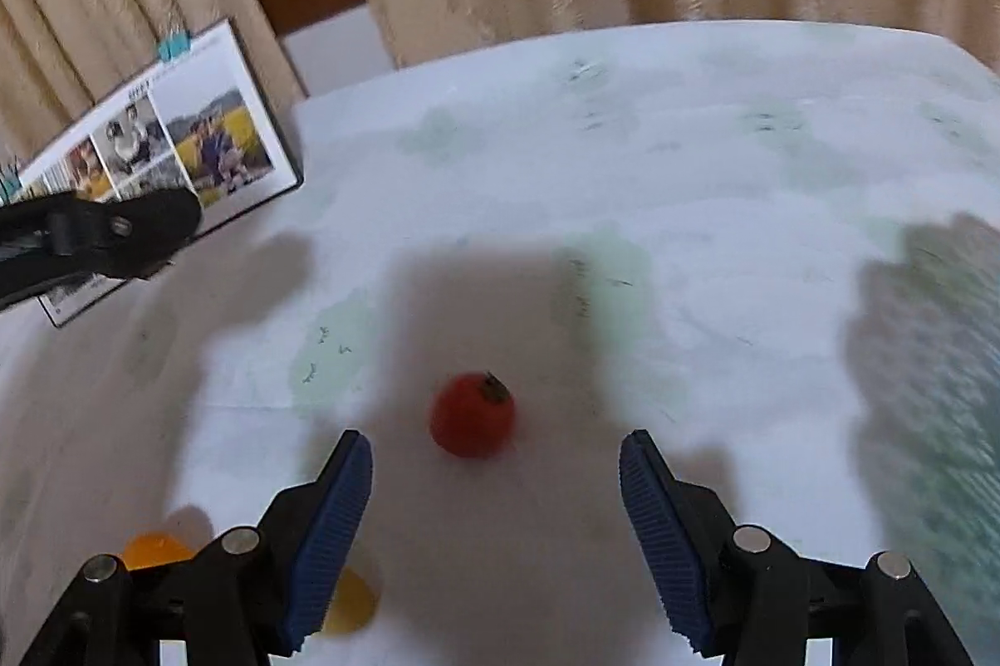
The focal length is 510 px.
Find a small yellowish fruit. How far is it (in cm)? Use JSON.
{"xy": [352, 604], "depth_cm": 13.0}
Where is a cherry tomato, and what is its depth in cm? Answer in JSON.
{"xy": [473, 414], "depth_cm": 15.6}
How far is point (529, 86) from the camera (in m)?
0.347
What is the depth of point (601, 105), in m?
0.303
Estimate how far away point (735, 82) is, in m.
0.287
